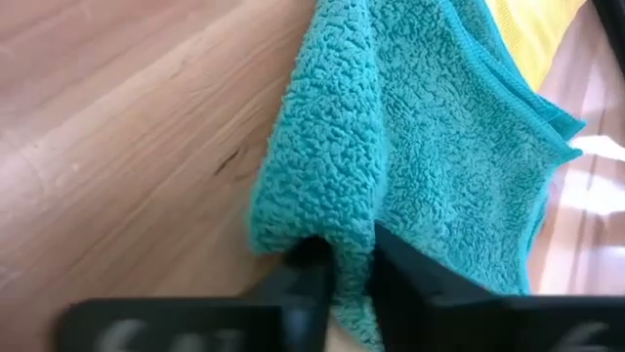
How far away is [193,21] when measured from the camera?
3.61 inches

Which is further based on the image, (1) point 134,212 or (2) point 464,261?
(2) point 464,261

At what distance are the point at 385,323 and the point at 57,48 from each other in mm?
103

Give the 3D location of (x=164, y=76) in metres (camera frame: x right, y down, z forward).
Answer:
(-0.041, -0.028, 0.085)

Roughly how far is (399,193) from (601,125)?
10.75 inches

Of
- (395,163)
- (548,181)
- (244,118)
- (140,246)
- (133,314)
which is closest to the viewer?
(133,314)

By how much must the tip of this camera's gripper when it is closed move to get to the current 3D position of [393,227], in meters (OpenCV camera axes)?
(0.018, -0.002, 0.005)

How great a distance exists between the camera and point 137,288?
0.073m

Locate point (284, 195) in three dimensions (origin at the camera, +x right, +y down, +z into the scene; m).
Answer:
(-0.008, 0.004, 0.087)

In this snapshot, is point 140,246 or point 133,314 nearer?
point 133,314

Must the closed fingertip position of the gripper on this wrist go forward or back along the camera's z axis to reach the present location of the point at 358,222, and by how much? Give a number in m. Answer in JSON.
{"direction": "back", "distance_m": 0.026}

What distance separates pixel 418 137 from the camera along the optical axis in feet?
0.416

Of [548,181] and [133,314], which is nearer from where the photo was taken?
[133,314]

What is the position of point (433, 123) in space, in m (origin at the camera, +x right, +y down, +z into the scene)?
(0.050, -0.024, 0.134)

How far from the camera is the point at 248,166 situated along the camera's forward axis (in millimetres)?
95

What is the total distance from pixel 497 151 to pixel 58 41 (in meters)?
0.172

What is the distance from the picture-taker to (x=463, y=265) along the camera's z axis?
13.5cm

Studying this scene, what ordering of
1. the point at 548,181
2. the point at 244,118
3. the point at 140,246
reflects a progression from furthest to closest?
the point at 548,181 > the point at 244,118 > the point at 140,246

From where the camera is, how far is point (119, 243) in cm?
7.4

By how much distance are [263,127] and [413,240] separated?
69mm

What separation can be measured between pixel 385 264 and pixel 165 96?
7.2cm

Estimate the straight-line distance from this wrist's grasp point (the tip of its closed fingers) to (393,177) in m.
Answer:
0.028

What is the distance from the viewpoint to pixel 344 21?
0.104 meters

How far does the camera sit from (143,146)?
0.080m

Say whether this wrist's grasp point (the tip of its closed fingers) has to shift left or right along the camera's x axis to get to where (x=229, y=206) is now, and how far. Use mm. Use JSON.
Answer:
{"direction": "left", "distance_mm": 34}

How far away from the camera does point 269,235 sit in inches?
3.39

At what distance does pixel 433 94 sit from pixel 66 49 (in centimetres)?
12.6
